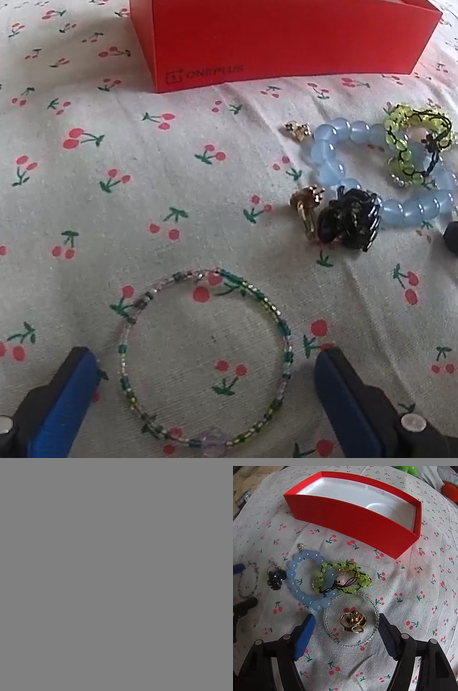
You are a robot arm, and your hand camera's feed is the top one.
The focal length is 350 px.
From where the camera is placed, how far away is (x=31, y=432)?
60mm

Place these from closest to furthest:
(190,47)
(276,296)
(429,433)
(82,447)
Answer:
(429,433) < (82,447) < (276,296) < (190,47)

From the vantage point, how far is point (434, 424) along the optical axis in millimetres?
95

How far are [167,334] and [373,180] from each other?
113mm

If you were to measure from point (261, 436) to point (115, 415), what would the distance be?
4.7cm

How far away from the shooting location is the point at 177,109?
160mm

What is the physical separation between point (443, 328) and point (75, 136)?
172 millimetres

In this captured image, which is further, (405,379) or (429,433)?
(405,379)

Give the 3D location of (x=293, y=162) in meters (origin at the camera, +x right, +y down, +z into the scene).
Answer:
(0.028, -0.029, 0.150)

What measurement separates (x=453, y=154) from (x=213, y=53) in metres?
0.140

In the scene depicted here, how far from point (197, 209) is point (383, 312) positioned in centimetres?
7.9

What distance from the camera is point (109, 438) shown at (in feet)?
0.303

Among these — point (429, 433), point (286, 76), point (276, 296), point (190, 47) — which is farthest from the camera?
point (286, 76)

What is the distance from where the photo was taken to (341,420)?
0.268 ft

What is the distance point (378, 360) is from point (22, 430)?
0.110 m

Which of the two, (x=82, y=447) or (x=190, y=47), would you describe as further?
(x=190, y=47)

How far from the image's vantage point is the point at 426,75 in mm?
210

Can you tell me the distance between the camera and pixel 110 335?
0.108m

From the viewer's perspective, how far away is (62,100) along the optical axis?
0.508ft

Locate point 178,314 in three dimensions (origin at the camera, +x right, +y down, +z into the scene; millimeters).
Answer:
(-17, 28, 114)

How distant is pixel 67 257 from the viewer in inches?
4.67

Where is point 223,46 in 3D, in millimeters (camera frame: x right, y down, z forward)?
(-1, -88, 154)

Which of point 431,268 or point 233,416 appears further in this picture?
point 431,268
